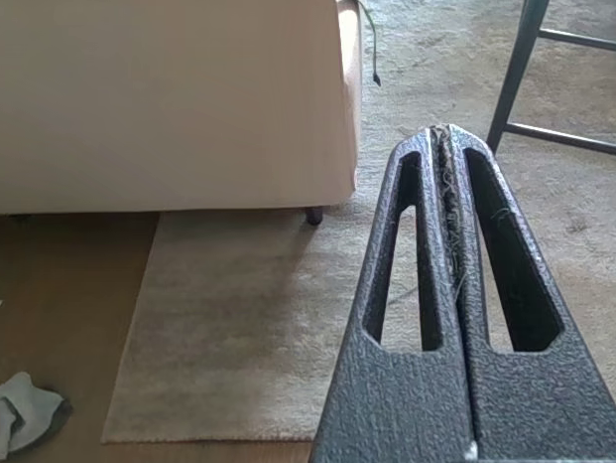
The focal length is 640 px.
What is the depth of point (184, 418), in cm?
109.1
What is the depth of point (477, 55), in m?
1.652
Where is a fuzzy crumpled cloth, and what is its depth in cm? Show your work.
Position in the image: (16, 415)
Edges: (1, 384), (34, 443)
Span in the image = sqrt((34 - 1)^2 + (443 - 384)^2) = 68 px
Physical span ≈ 11.3 cm
Depth = focal length * physical span / span in the image = 640 * 11.3 / 68 = 106.4 cm
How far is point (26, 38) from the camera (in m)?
0.889
